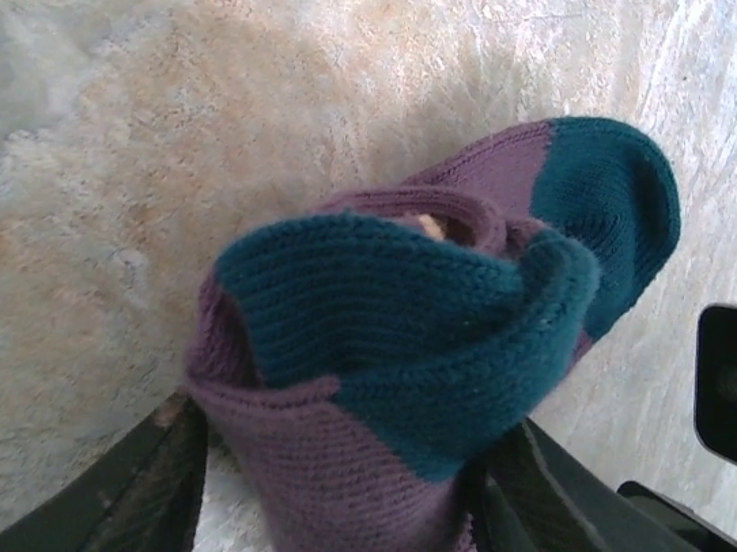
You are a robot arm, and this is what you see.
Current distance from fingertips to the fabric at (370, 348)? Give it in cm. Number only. 2.7
